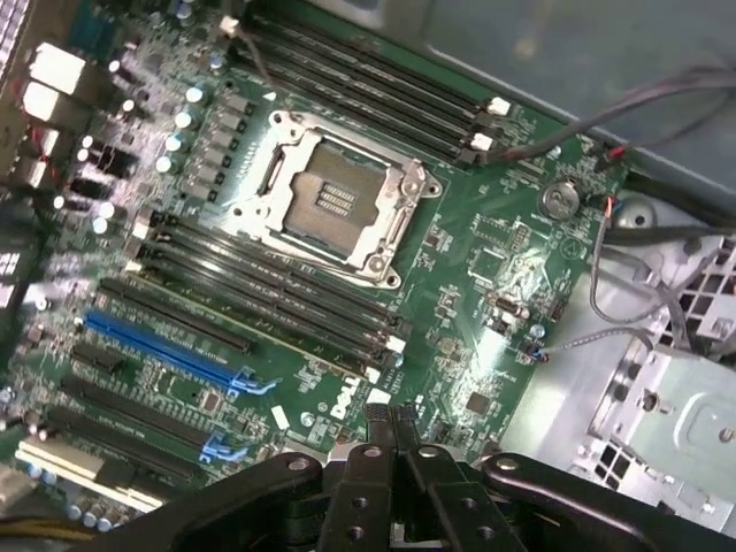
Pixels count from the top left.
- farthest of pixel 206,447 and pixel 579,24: Pixel 206,447.
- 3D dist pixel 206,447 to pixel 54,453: 0.087 m.
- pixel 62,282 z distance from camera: 0.258 m.
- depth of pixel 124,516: 0.266 m.
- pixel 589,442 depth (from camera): 0.279 m.
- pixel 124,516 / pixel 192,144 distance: 0.222 m.
